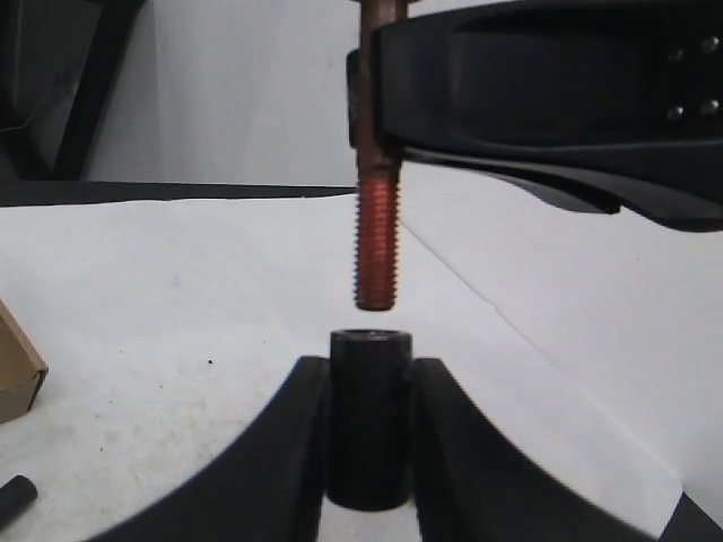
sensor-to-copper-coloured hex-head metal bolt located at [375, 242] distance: 0.11 m
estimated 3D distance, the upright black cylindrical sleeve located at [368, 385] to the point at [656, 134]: 0.08 m
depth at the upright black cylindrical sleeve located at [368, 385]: 0.11 m
